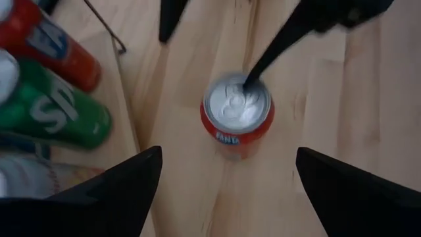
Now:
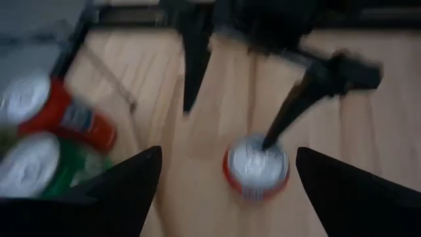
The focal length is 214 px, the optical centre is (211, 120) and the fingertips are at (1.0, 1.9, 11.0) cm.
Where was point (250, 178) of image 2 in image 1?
[228, 122]
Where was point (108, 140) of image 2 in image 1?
[90, 77]
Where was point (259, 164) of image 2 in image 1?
[238, 106]
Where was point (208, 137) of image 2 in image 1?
[199, 85]
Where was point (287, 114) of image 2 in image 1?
[274, 43]
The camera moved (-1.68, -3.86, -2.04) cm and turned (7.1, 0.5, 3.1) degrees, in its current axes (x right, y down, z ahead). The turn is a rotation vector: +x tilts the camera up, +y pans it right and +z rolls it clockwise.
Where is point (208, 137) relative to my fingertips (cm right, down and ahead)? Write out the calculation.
In image 1: (199, 85)
Lens distortion: small
Corrected for the turn = (199, 85) rotated by (-7.1, -0.5, -3.1) degrees = (196, 113)
Shift in y = 113 - 137 = -24 px
Pixels from centre = 113 - 120 = -7 px
Depth = (focal length * move down - pixels from centre * move ahead) / shift = (214 * (-3.86) - (-7) * (-2.04)) / (-24) = (-826.04 - 14.28) / (-24) = -840.32 / (-24) = 35.0 cm
Right of the camera = (x - centre x) * depth / focal length = (208 - 211) * 35.0 / 214 = -0.5 cm
Down from the camera = (y - centre y) * depth / focal length = (137 - 120) * 35.0 / 214 = 2.8 cm
From the fingertips = (right, down, depth) - fingertips = (-0.5, 2.8, 35.0) - (1.0, 1.9, 11.0) = (-1.5, 0.9, 24.0) cm
Between the fingers? no
